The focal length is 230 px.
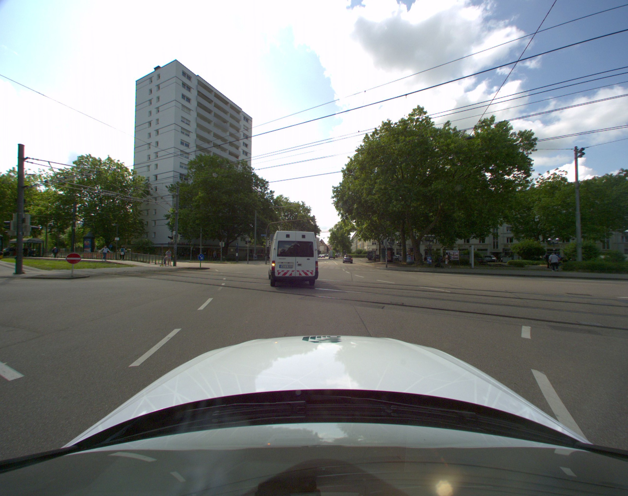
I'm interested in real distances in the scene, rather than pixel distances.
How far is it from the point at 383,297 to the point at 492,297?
11.6 feet

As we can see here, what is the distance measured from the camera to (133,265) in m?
23.3

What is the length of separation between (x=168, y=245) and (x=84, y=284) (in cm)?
4662

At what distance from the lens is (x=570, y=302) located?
6974 millimetres

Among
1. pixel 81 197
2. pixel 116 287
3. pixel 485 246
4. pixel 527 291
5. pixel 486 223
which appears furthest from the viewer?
pixel 485 246

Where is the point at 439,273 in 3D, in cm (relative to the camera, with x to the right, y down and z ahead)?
(1010, 221, 1963)

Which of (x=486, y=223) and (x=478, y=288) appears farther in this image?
(x=486, y=223)

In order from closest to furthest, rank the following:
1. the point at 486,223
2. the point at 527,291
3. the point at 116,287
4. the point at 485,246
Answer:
the point at 527,291 < the point at 116,287 < the point at 486,223 < the point at 485,246

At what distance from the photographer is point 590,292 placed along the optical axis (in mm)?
8862

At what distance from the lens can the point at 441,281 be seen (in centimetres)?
1250

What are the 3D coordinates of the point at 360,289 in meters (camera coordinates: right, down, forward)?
(1.64, 1.66, 9.23)

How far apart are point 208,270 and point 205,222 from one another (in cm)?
2670

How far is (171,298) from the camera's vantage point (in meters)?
7.52

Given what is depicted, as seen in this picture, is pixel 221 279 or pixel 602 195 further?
pixel 602 195

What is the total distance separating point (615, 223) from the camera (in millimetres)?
47251

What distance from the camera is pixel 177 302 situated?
22.6 feet

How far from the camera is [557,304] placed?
263 inches

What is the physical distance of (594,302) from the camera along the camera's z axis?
703 cm

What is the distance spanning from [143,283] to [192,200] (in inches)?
1458

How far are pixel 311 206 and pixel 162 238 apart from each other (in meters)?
41.7

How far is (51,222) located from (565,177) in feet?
337

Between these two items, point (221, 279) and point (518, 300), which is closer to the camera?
point (518, 300)

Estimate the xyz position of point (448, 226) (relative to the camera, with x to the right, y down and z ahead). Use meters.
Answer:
(18.76, -2.81, 33.93)
